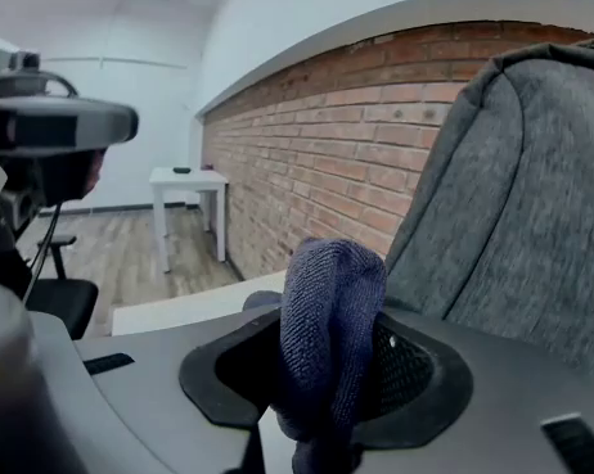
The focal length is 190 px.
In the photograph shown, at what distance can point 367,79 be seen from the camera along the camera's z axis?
42.3cm

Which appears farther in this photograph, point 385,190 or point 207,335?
point 385,190

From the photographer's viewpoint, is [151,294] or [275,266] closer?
[275,266]

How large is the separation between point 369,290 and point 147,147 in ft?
10.740

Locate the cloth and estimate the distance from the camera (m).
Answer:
(327, 328), 0.077 m

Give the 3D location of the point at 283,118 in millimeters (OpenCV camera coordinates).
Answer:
(-73, -532, 782)

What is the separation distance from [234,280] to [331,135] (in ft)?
4.407

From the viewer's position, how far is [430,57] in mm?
271

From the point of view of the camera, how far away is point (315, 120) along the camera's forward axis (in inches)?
24.48

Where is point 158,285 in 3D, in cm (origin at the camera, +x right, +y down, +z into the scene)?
(-105.3, 38.9, 134.8)

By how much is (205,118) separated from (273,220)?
2.331 meters

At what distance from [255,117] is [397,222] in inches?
40.04

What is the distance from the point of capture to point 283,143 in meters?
0.808

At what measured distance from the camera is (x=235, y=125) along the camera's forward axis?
1.286 metres

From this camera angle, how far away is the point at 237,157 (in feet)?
4.291

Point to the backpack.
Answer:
(571, 220)

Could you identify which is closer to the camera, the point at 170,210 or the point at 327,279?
the point at 327,279

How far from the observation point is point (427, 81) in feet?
0.980

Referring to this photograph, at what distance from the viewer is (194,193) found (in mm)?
2763
